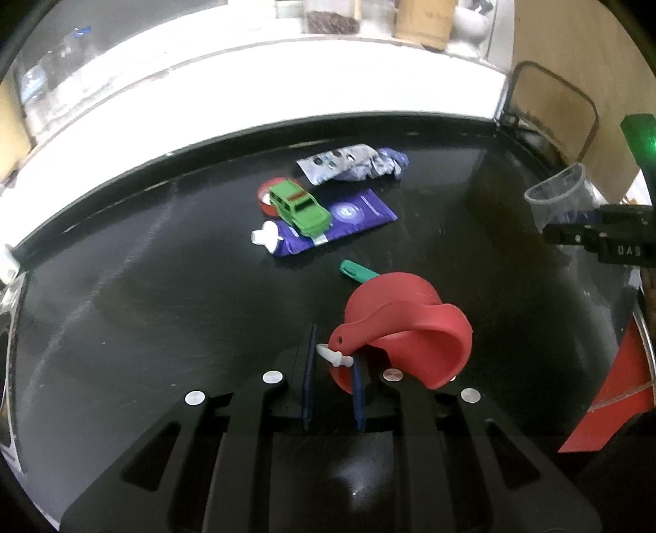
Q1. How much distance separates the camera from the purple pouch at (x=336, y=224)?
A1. Its depth is about 247mm.

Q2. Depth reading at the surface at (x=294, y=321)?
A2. Estimated at 201mm.

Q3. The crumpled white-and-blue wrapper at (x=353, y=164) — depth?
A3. The crumpled white-and-blue wrapper at (x=353, y=164) sits about 268mm away.

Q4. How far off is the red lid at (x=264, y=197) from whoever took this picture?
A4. About 261mm from the camera.

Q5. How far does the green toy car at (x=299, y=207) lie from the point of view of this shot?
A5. It's about 233mm away.

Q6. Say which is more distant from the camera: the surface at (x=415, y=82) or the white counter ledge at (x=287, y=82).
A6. The surface at (x=415, y=82) is further away.

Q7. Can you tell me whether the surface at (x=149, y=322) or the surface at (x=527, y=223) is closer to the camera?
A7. Looks like the surface at (x=149, y=322).

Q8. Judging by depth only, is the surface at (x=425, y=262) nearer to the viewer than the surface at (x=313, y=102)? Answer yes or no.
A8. Yes.

